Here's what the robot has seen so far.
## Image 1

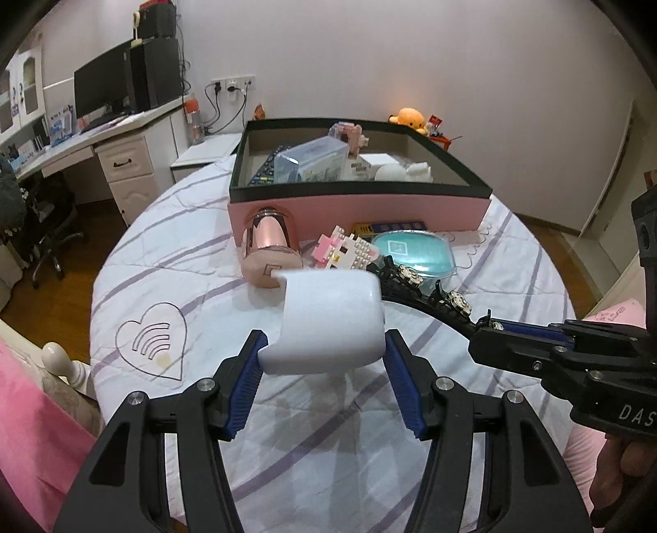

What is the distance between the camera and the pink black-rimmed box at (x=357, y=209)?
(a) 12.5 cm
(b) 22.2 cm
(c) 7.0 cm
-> (b) 22.2 cm
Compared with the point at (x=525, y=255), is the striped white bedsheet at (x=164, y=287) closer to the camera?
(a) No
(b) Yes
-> (b) Yes
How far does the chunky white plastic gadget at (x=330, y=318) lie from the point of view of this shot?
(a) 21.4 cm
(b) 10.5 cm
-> (b) 10.5 cm
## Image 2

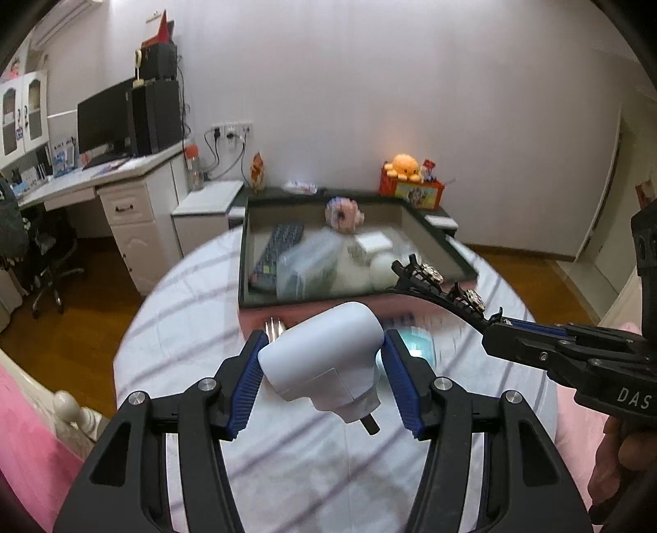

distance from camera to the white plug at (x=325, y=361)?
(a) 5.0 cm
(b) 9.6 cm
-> (b) 9.6 cm
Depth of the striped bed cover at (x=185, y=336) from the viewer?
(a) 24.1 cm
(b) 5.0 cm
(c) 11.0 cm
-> (a) 24.1 cm
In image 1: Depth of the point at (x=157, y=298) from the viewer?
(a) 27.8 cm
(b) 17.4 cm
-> (b) 17.4 cm
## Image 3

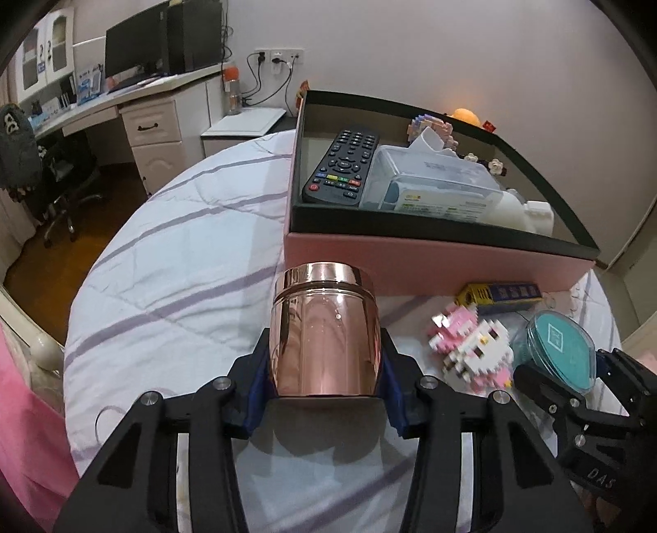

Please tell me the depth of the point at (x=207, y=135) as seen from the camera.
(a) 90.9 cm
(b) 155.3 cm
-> (a) 90.9 cm
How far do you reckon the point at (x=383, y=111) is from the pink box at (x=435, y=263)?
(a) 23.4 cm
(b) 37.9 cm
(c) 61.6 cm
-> (a) 23.4 cm
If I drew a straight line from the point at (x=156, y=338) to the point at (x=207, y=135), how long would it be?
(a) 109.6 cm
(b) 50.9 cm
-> (a) 109.6 cm
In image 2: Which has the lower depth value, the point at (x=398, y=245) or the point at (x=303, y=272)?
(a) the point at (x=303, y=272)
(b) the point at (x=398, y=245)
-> (a) the point at (x=303, y=272)
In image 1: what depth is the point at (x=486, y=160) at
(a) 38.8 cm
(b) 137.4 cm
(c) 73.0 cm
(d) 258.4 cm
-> (b) 137.4 cm
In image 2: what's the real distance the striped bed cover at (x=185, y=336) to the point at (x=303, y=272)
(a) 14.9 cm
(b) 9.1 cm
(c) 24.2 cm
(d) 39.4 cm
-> (a) 14.9 cm
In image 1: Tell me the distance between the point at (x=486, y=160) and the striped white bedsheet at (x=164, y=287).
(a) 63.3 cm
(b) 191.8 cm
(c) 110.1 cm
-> (b) 191.8 cm
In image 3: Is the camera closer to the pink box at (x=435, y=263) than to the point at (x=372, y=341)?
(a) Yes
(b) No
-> (b) No
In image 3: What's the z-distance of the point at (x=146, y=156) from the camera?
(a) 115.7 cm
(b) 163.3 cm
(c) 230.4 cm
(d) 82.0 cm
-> (d) 82.0 cm
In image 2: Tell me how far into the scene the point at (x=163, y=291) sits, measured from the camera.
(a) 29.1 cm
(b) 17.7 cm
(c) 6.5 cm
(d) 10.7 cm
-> (a) 29.1 cm
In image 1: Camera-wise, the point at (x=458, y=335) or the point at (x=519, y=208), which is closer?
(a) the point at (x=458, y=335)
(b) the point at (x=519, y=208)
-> (a) the point at (x=458, y=335)
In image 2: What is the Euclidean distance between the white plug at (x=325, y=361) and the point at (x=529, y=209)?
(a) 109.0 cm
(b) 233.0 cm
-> (b) 233.0 cm
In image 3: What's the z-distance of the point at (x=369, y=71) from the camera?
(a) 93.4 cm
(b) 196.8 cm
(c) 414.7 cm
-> (a) 93.4 cm
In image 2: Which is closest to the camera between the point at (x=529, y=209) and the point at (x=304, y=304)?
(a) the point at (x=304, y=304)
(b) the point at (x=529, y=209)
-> (a) the point at (x=304, y=304)
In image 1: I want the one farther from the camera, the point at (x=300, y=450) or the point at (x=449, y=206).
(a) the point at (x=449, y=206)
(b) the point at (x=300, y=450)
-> (a) the point at (x=449, y=206)
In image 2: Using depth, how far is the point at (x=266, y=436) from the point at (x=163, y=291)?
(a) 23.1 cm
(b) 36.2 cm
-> (a) 23.1 cm
